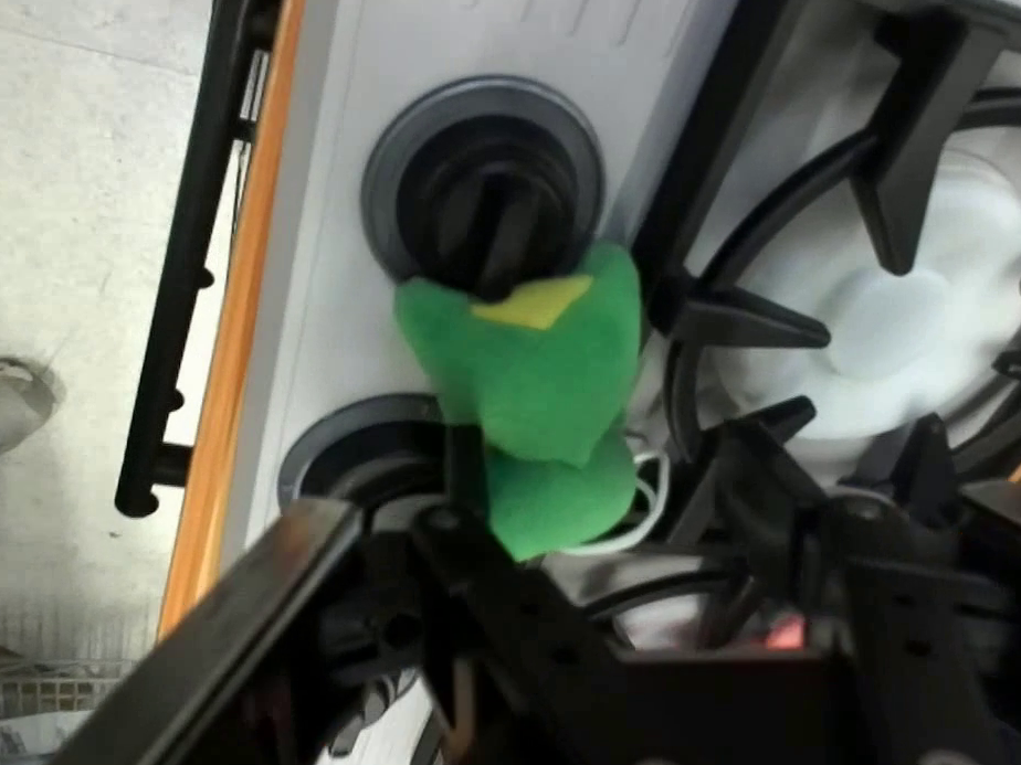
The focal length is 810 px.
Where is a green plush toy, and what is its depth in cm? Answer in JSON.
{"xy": [540, 394], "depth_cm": 14.7}
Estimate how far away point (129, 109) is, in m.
0.717
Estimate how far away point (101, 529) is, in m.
1.009
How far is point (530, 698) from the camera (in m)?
0.080
